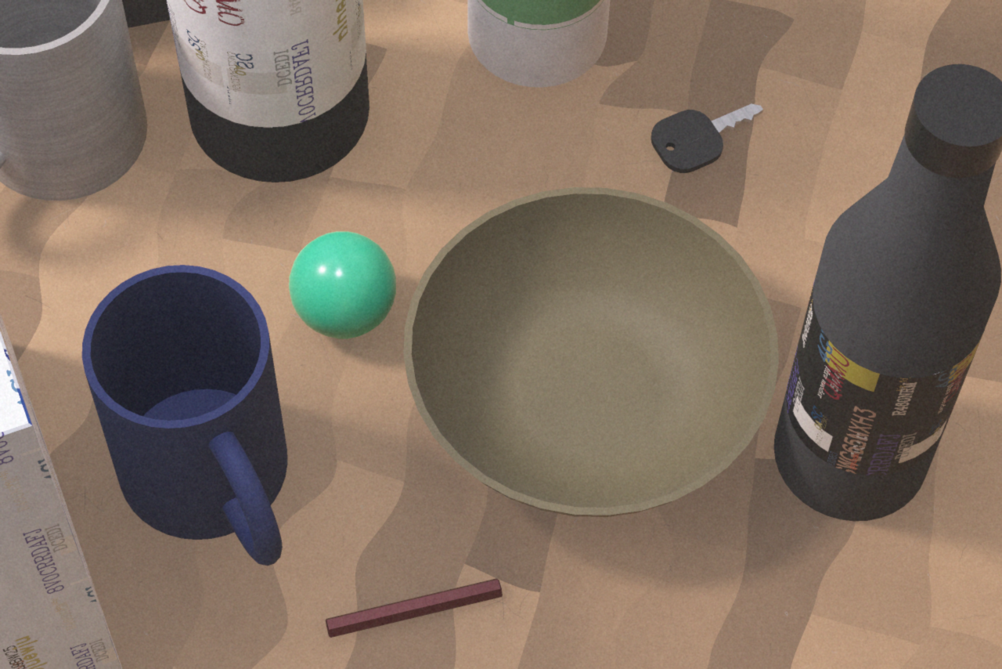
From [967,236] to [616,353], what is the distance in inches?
8.14

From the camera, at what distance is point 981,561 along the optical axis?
859 mm

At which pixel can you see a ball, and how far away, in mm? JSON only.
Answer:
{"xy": [342, 284], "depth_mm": 870}

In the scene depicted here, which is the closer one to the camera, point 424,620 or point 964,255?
point 964,255

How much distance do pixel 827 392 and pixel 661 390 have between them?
0.346 ft

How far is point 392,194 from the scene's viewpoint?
36.87 inches

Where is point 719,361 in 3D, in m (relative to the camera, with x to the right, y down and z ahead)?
(0.085, 0.010, 0.882)

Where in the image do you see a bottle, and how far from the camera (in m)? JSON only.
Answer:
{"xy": [897, 309], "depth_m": 0.739}

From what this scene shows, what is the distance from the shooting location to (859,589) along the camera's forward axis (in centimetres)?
85.3

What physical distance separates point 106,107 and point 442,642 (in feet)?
0.819

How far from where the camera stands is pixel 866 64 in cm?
97.2

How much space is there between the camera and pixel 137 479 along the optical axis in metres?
0.826

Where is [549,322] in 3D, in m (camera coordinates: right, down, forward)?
(0.019, -0.005, 0.903)

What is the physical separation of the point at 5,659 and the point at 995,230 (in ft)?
1.431

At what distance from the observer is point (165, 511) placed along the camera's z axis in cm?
84.1

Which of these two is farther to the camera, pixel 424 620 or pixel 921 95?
pixel 424 620

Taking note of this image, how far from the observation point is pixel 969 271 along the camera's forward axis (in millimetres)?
732

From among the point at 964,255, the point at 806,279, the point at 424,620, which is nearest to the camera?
the point at 964,255

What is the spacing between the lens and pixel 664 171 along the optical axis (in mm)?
944
